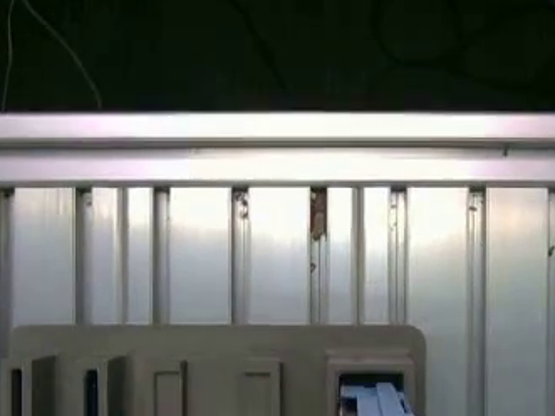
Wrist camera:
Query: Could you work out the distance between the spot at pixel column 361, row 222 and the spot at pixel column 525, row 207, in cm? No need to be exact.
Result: 8
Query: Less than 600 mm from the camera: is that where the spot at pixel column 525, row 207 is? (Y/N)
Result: Y
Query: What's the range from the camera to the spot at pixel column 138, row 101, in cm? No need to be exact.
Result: 119
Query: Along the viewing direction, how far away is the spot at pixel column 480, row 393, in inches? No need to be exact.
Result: 12
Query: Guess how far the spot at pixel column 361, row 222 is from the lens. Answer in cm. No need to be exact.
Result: 33
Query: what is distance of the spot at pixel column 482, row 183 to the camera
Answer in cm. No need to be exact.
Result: 33
